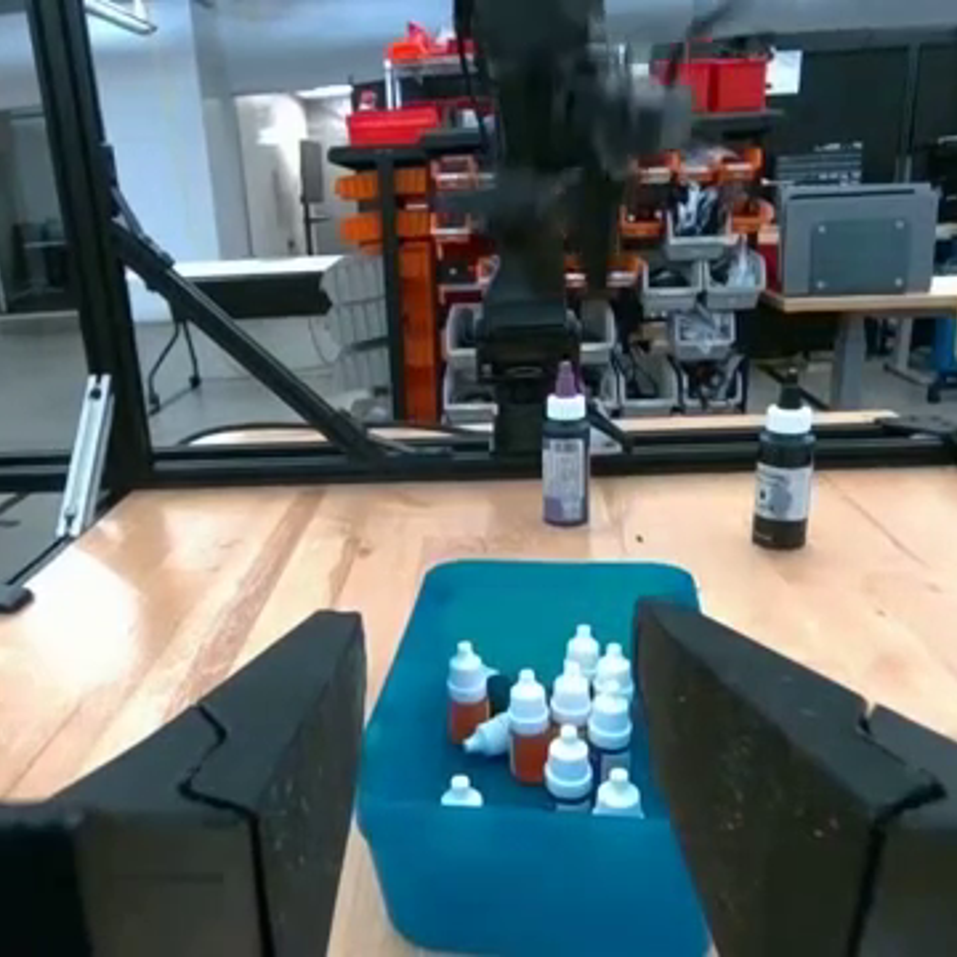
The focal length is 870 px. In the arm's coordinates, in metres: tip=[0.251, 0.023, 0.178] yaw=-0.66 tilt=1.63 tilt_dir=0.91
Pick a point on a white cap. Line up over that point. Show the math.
White cap: at (623, 793)
Spot straight below the gripper: below the picture
Gap right in the picture ≈ 0.058 m
Gap up in the picture ≈ 0.193 m
Picture right, in the arm's axes = (cos(yaw), sin(yaw)) = (cos(-0.66), sin(-0.66)) = (0.790, -0.613)
Picture up, in the arm's axes = (-sin(yaw), cos(yaw)) = (0.613, 0.790)
Move = gap right × picture right + gap up × picture up = 0.058 × (0.790, -0.613) + 0.193 × (0.613, 0.790) = (0.164, 0.117) m
Target = tip + move = (0.251, 0.023) + (0.164, 0.117) = (0.415, 0.140) m
Length of the move = √(0.164² + 0.117²) = 0.201 m
Already lined up (within 0.02 m)? 0.201 ≥ 0.02, so no
